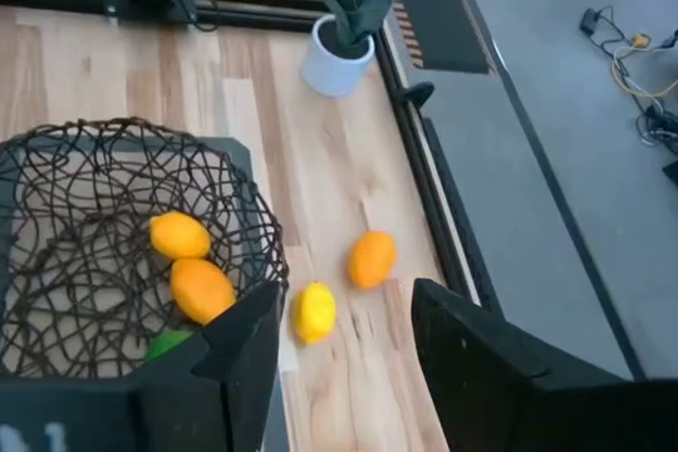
Prompt: Jaw opening for the small yellow lemon near column 315, row 303?
Response: 4.8 centimetres or so.

Prompt: From where this photo was taken, how far away is the small yellow lemon near column 315, row 303?
Response: 46.1 centimetres or so.

Prompt: Kindly provide the distance between the yellow fruit near column 204, row 290 and the basket near column 35, row 296.
Response: It's about 17.8 centimetres.

Prompt: Depth estimate for the yellow fruit near column 204, row 290, please.
Response: It's 41.3 centimetres away.

